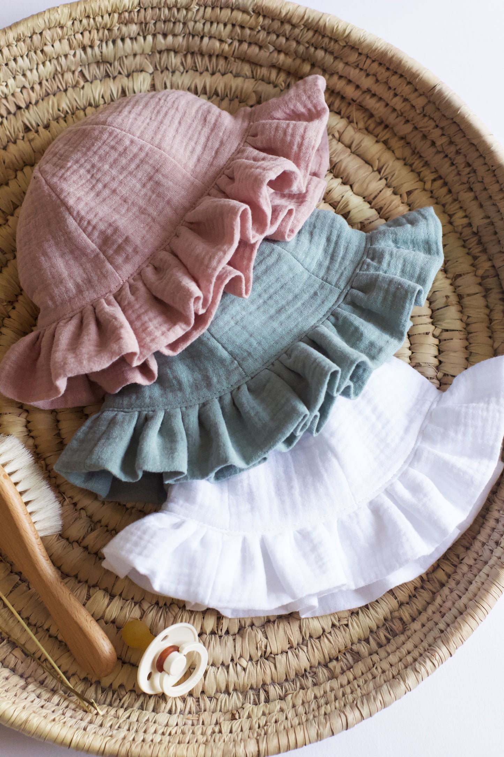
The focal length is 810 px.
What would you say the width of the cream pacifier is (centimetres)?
5.0 cm
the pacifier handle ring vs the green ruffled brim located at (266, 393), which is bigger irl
The green ruffled brim
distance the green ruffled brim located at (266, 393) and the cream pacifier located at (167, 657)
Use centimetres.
17.0 cm
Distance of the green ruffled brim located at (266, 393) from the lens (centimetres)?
50.4 cm
